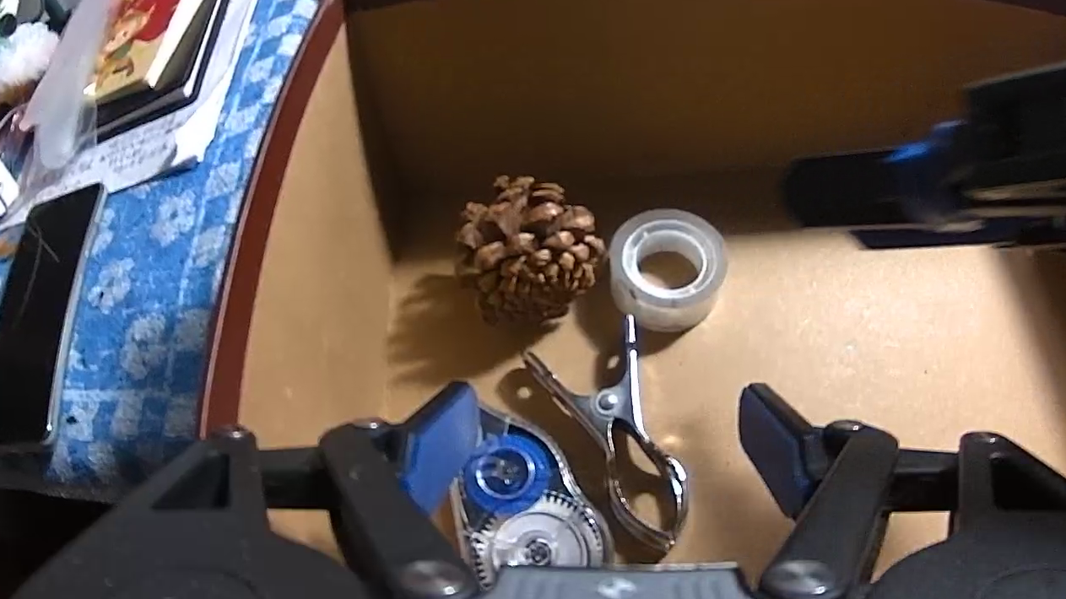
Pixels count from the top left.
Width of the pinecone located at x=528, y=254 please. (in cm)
4.8 centimeters or so.
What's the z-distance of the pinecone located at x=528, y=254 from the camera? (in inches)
The depth is 7.6 inches.
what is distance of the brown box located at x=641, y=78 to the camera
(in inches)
8.5 inches or so.
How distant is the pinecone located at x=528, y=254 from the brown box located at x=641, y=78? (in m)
That's roughly 0.076 meters.
